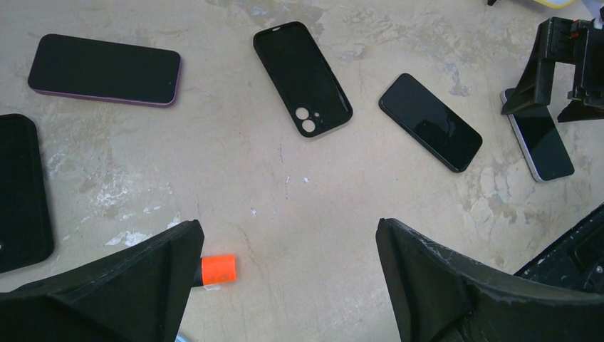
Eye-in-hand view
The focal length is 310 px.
Tell me how long the empty black phone case is, end to end. I need it in inches. Tell me briefly. I'd put the empty black phone case at 6 in.
Which one is deeper in the image, the orange-capped marker or the empty black phone case? Tell me briefly. The empty black phone case, it's more distant.
